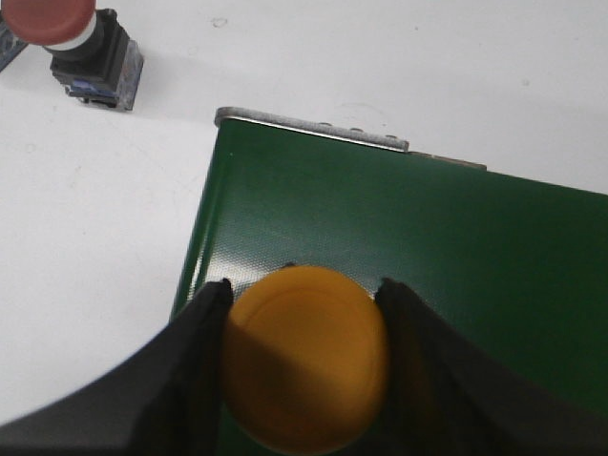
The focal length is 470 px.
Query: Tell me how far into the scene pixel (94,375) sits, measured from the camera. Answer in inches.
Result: 9.5 in
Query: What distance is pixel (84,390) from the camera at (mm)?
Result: 73 mm
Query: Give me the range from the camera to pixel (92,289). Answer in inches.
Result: 9.8 in
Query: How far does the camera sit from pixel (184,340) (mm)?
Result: 91 mm
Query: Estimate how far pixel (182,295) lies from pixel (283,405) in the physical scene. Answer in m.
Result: 0.091 m
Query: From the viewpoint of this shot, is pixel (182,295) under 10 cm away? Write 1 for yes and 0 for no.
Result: 0
